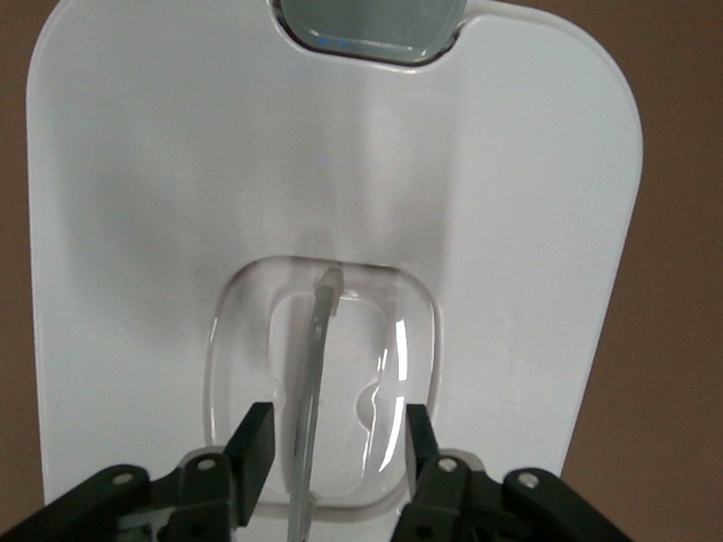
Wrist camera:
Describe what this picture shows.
A black two-fingered gripper is held over a white plastic panel with rounded corners, which has a clear molded piece and a thin grey bar on it, against a brown surface.
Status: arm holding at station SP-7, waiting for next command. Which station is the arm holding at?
Station SP-7
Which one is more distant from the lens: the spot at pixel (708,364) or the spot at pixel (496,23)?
The spot at pixel (708,364)
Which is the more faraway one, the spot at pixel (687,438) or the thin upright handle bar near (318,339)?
The spot at pixel (687,438)
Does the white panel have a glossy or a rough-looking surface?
It looks smooth and glossy, with soft reflections on it.
